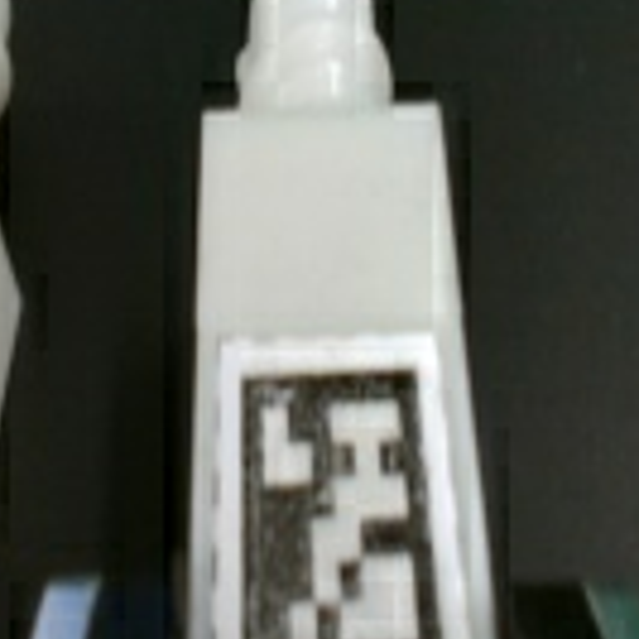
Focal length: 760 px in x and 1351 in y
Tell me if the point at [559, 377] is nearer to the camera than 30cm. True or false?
True

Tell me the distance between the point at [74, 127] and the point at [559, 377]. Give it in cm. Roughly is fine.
A straight line from the point at [74, 127] to the point at [559, 377] would be 8cm long.

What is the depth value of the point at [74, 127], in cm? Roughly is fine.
The estimated depth of the point at [74, 127] from the camera is 13cm.

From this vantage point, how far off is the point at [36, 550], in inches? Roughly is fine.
From the lens, the point at [36, 550] is about 4in away.

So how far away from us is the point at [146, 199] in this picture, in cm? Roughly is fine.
The camera sees the point at [146, 199] at a depth of 13cm.

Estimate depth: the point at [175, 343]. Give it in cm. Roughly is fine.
The point at [175, 343] is at a depth of 12cm.

